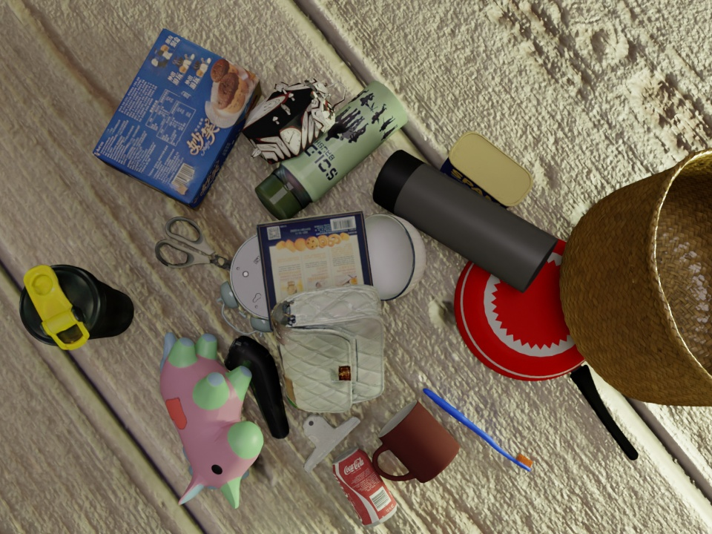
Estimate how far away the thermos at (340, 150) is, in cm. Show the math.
Opposite edges: (266, 209), (395, 96)
Actual size across the view ≈ 24.0 cm
Size in pixels = √((395 - 266)² + (209 - 96)²) = 171 px
Focal length ≈ 680 px
Depth = focal length · actual size / size in pixels = 680 · 24.0 / 171 = 95.4 cm
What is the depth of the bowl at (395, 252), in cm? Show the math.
Opposite edges: (387, 214), (399, 297)
Actual size across the view ≈ 11.5 cm
Size in pixels = √((399 - 387)² + (297 - 214)²) = 84 px
Depth = focal length · actual size / size in pixels = 680 · 11.5 / 84 = 93.1 cm
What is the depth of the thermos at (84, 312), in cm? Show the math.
Opposite edges: (19, 307), (134, 307)
Actual size across the view ≈ 14.5 cm
Size in pixels = 134 - 19 = 115 px
Depth = focal length · actual size / size in pixels = 680 · 14.5 / 115 = 85.7 cm
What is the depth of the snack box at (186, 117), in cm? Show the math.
Opposite edges: (217, 54), (144, 183)
Actual size across the view ≈ 20.9 cm
Size in pixels = √((217 - 144)² + (183 - 54)²) = 148 px
Depth = focal length · actual size / size in pixels = 680 · 20.9 / 148 = 96.0 cm
